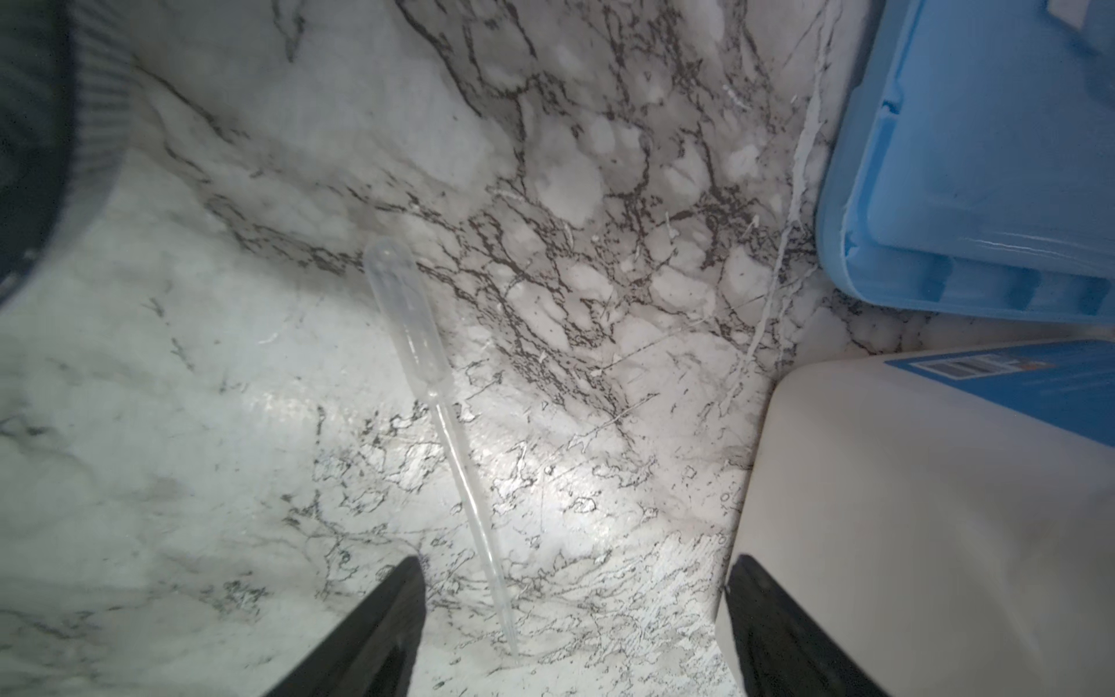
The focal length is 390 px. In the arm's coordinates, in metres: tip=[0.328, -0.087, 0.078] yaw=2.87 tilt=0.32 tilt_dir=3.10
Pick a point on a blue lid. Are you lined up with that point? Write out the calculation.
Blue lid: pixel (966, 211)
Where the gripper would land: (513, 421)
Offset right in the picture ≈ 0.216 m
Offset up in the picture ≈ 0.073 m
Picture right, in the arm's axes = (cos(yaw), sin(yaw)) = (cos(2.87), sin(2.87)) = (-0.963, 0.268)
Picture up, in the arm's axes = (-sin(yaw), cos(yaw)) = (-0.268, -0.963)
Move = offset right × picture right + offset up × picture up = 0.216 × (-0.963, 0.268) + 0.073 × (-0.268, -0.963) = (-0.228, -0.012) m
Target = tip + move = (0.328, -0.087) + (-0.228, -0.012) = (0.100, -0.099) m
Length of the move = √((-0.228)² + (-0.012)²) = 0.228 m
Lined up (within 0.02 m)? 0.228 ≥ 0.02, so no
